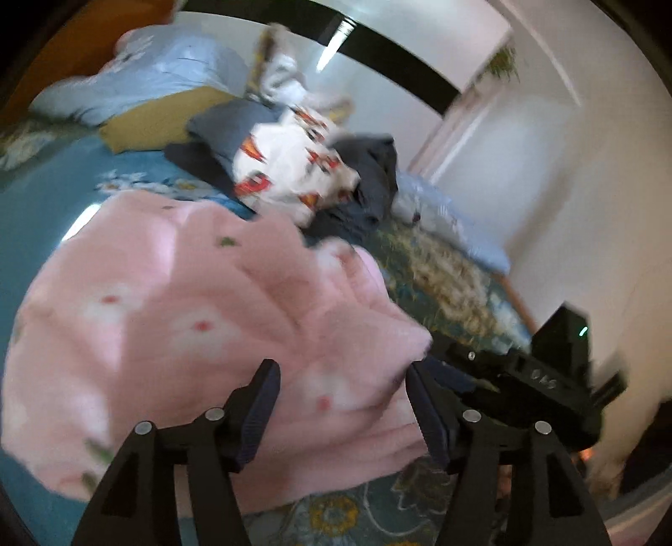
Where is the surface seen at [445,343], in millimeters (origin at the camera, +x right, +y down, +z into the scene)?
(79, 36, 180)

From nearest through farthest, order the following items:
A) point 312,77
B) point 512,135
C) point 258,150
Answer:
point 258,150, point 312,77, point 512,135

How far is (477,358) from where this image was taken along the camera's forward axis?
159 mm

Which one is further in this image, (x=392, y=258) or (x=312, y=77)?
(x=312, y=77)

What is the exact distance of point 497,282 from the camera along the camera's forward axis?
0.818 m

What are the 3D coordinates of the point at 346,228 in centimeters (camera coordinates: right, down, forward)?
(1.2, -10.8, 40.7)

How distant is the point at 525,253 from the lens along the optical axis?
1837mm

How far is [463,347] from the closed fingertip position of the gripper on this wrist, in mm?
98

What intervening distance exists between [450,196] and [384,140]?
296.8 cm

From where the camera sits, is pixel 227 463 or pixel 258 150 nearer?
pixel 227 463

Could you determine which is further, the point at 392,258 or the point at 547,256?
the point at 547,256

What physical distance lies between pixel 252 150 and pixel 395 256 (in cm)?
32.5

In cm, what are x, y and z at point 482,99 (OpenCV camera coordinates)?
(189.2, -260.0, 227.9)

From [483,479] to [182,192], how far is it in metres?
0.435

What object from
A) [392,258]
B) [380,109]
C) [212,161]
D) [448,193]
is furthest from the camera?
[448,193]

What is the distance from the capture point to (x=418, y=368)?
107mm

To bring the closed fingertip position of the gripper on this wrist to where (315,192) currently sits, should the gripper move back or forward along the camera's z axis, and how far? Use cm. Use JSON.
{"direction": "forward", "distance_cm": 17.6}

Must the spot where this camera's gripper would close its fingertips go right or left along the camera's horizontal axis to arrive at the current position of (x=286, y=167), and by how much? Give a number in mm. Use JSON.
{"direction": "left", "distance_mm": 65}

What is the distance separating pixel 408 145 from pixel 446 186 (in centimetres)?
158.6

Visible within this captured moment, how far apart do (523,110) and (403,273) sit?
3.105m

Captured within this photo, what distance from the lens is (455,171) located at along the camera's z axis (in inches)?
109.28

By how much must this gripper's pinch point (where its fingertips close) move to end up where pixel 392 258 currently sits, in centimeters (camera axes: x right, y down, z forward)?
(10.1, -10.5, 34.7)

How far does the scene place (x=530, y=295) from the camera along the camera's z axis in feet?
5.736

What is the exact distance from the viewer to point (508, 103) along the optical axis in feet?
6.367

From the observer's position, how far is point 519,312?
2.406 ft

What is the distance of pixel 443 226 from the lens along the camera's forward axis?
0.748 m

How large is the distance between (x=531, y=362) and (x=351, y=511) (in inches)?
6.53
